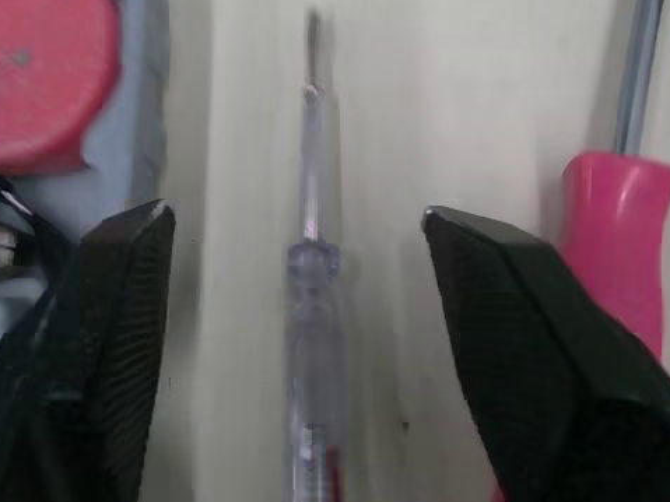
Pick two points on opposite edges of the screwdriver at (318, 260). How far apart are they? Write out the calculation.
Real span ≈ 1.1 cm
Edges: (289, 260), (339, 261)
Span in the image = √((339 − 289)² + (261 − 260)²) = 50 px
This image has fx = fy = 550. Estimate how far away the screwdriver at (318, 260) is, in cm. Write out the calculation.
Distance from the camera = focal length × real span / span in the image = 550 × 1.1 / 50 = 12.1 cm
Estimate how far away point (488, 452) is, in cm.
8.1
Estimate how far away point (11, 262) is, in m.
0.134
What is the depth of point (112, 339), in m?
0.065
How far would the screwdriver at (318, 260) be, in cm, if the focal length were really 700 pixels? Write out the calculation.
Distance from the camera = focal length × real span / span in the image = 700 × 1.1 / 50 = 15.4 cm
